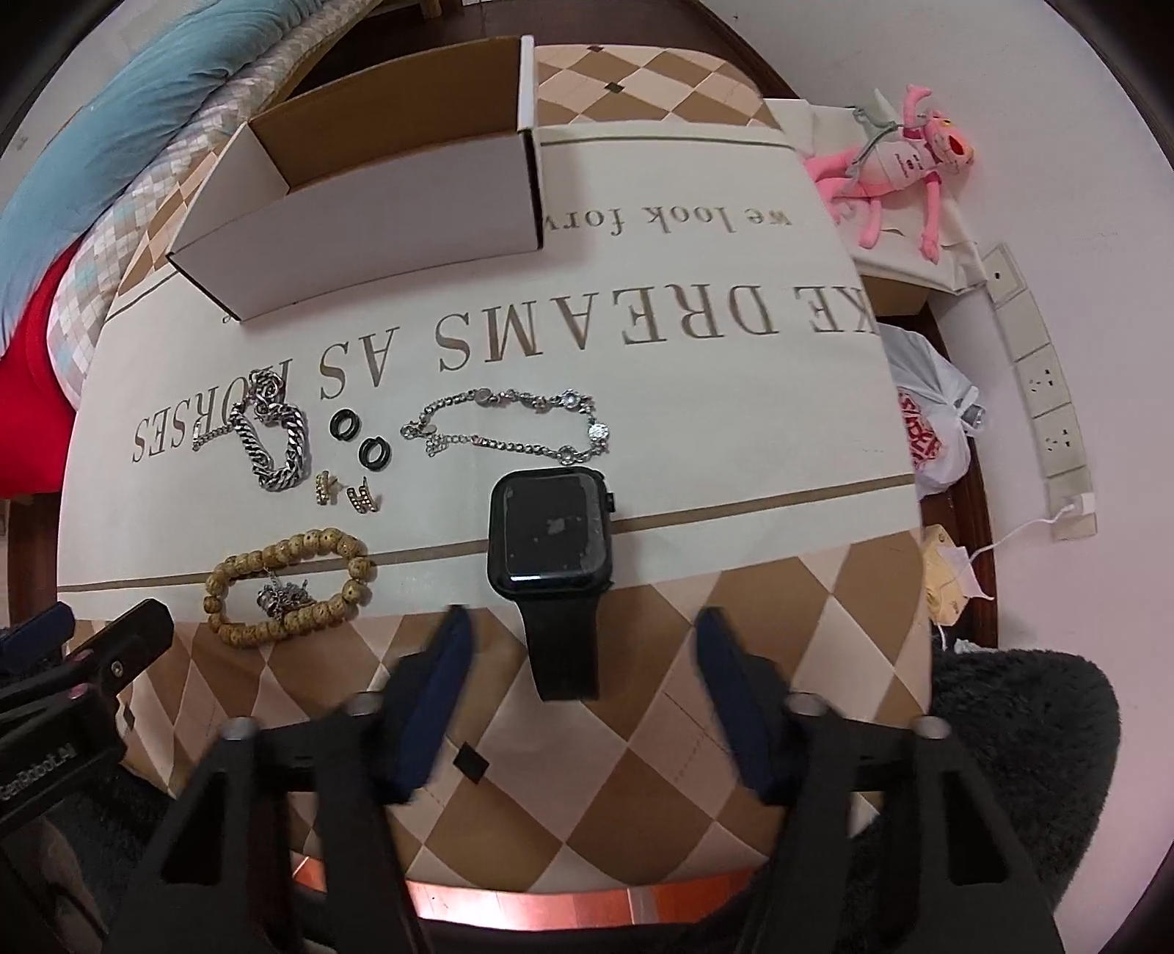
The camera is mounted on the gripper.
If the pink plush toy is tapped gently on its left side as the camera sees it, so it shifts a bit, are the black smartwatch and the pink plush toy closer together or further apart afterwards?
further apart
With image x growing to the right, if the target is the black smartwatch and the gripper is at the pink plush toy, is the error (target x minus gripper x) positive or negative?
negative
